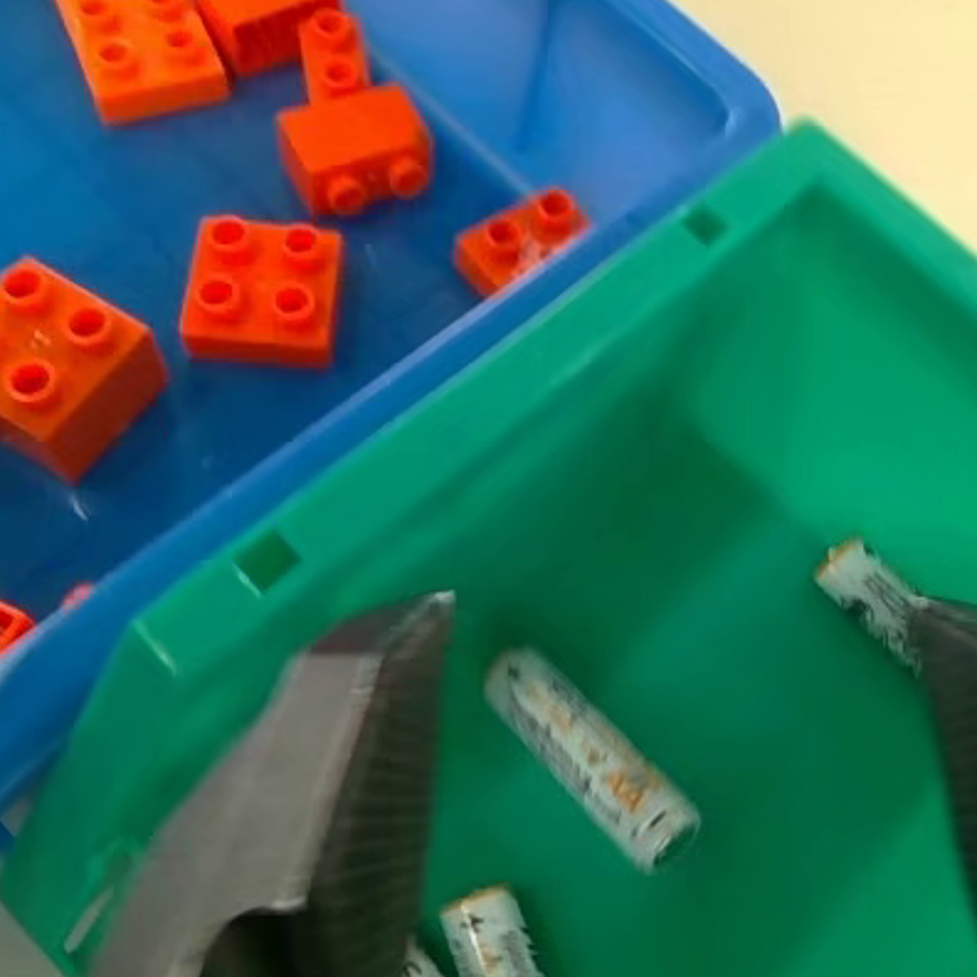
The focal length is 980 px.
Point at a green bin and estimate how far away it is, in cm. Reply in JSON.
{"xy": [798, 373], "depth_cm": 19.1}
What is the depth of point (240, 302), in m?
0.198
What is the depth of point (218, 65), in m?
0.229
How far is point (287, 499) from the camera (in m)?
0.132
